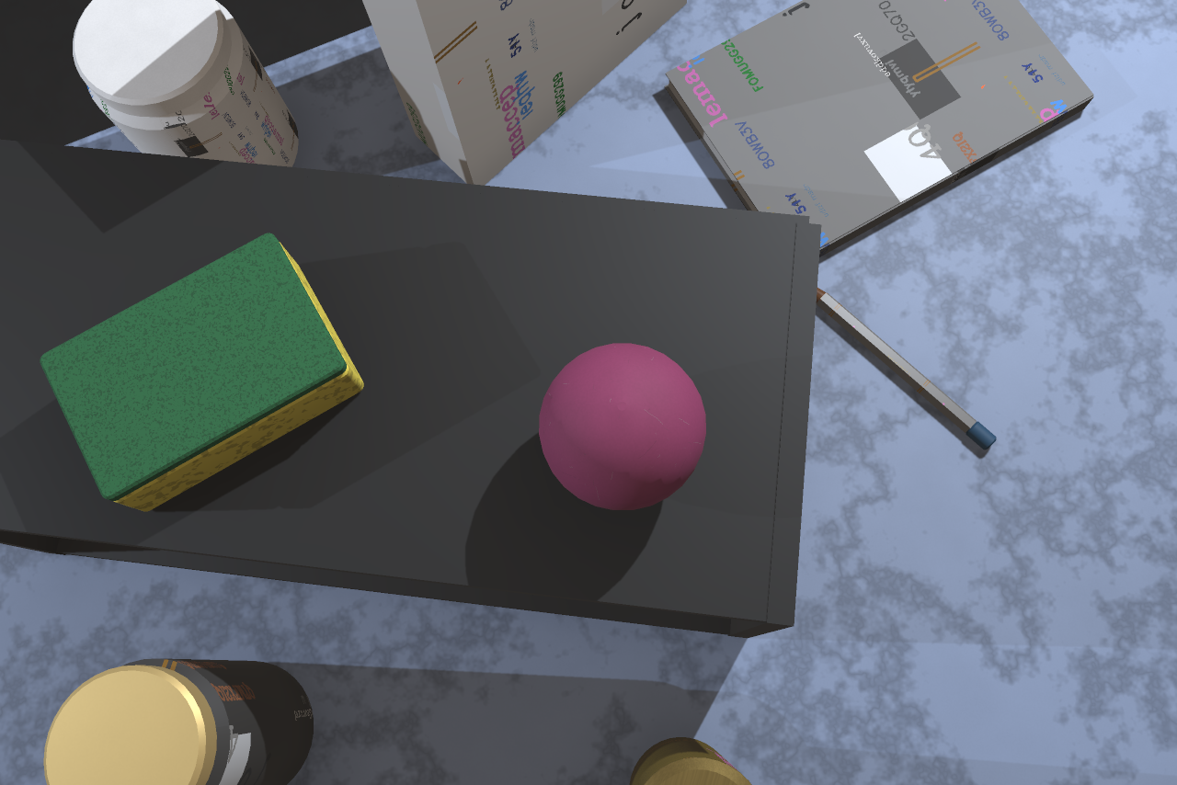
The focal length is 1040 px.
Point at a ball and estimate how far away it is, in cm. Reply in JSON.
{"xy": [622, 426], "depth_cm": 34.9}
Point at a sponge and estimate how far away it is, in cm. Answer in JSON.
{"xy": [199, 375], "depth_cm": 38.7}
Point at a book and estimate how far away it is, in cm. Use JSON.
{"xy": [872, 104], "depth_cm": 59.7}
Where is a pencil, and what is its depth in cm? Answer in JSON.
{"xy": [906, 370], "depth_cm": 56.2}
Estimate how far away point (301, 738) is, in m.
0.507
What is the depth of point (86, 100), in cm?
158.6
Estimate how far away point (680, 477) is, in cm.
36.4
